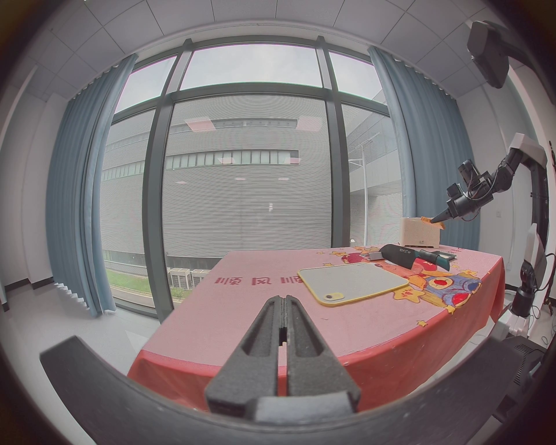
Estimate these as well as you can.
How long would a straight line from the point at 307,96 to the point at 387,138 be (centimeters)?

Estimated: 88.5 cm.

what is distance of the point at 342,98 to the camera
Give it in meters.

Maybe 1.099 m.

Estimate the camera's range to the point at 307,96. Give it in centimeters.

Around 110.3 cm.

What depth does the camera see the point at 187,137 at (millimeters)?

I'd say 1059 mm.

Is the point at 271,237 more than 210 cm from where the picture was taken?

nope

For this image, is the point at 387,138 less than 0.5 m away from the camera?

nope

